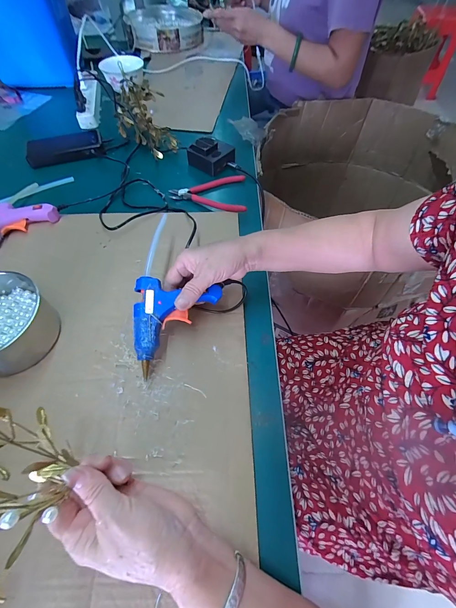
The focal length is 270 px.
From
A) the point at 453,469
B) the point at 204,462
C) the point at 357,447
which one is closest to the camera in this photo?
the point at 453,469

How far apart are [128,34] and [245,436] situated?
1.511 m

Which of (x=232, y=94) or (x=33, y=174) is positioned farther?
(x=232, y=94)

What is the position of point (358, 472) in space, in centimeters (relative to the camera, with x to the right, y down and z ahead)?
(18.1, 23.4, 37.8)

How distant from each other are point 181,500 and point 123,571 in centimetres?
6.3

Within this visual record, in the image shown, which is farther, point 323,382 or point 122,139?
point 122,139

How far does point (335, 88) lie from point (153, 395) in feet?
3.441

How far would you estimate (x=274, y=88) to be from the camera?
38.25 inches

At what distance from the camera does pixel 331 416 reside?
428 mm

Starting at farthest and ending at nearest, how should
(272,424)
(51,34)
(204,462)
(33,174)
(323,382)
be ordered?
1. (51,34)
2. (33,174)
3. (323,382)
4. (272,424)
5. (204,462)

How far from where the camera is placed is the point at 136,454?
29.8 centimetres

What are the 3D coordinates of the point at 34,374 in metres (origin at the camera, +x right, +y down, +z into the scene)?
(-0.249, 0.091, 0.352)

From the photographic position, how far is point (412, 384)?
10.00 inches

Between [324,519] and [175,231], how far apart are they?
1.643 ft

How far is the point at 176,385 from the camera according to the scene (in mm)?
336

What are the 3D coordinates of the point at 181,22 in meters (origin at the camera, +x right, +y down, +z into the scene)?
(-0.214, -1.296, 1.258)

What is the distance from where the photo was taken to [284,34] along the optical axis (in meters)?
0.829

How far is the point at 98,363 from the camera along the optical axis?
0.353m

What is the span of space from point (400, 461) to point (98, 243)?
502 millimetres

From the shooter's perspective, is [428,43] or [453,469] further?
[428,43]

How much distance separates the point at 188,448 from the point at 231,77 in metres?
1.099

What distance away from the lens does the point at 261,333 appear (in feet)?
1.244

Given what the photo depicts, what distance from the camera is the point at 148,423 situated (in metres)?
0.313
